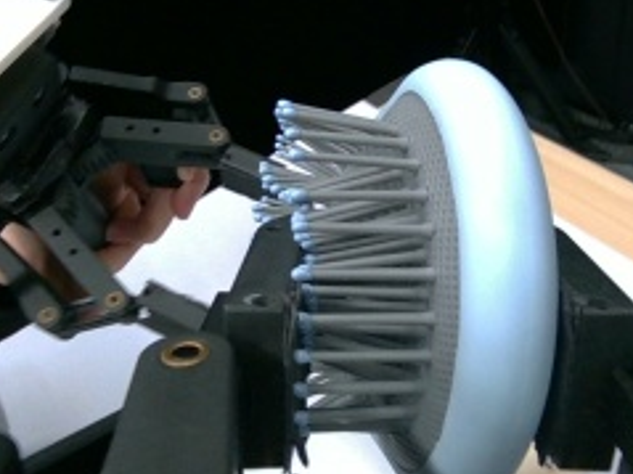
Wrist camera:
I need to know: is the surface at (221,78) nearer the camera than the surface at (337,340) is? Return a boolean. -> False
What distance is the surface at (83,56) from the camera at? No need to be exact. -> About 108 centimetres.
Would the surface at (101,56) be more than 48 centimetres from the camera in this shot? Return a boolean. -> True
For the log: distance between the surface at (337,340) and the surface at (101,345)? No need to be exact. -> About 50 centimetres.
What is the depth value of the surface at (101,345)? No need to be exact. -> About 54 centimetres.
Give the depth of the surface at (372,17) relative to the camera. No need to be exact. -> About 138 centimetres.
